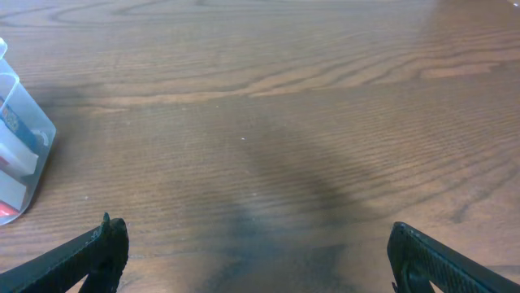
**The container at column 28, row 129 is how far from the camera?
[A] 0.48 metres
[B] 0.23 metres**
B

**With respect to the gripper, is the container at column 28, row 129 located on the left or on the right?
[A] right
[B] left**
B

